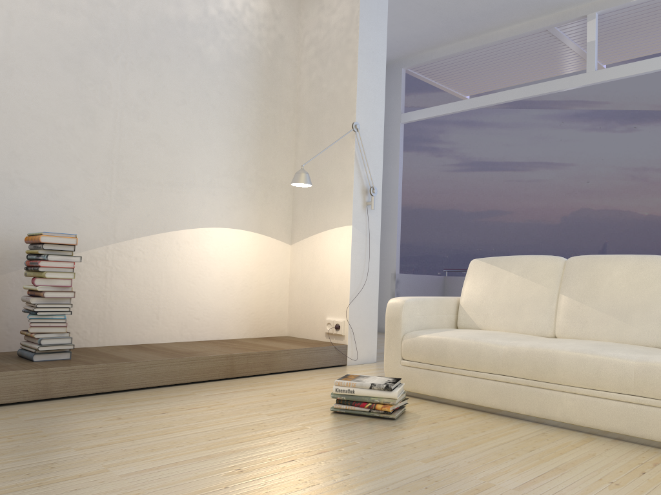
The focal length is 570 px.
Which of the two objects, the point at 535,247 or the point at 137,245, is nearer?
the point at 137,245

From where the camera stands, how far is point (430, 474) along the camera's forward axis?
1.96 m

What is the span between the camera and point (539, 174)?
10.6 metres

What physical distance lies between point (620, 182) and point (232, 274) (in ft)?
28.5

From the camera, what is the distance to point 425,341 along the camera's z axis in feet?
10.6

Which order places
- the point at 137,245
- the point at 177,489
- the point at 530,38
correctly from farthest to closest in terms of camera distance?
the point at 530,38
the point at 137,245
the point at 177,489

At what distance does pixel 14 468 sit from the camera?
1865 mm

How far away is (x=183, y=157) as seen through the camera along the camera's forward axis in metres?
4.21

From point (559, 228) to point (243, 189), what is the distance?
304 inches

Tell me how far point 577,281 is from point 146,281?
2787mm

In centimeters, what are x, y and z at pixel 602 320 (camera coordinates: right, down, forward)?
(147, 39, 309)

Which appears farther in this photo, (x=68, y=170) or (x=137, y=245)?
(x=137, y=245)

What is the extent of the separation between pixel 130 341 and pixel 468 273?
233 centimetres

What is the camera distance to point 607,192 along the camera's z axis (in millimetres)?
10519

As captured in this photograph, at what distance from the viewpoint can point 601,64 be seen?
23.6 feet

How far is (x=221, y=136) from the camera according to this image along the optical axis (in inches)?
175

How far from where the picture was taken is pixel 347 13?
465 cm

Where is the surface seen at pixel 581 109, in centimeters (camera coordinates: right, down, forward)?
(486, -268, 1106)

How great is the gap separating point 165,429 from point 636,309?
2.41 m

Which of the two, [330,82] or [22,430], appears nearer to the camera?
[22,430]

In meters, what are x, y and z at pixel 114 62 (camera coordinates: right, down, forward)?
(-1.45, -1.24, 3.84)

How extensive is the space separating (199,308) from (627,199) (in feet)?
29.6

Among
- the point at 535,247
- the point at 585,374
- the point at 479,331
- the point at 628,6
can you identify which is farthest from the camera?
the point at 535,247
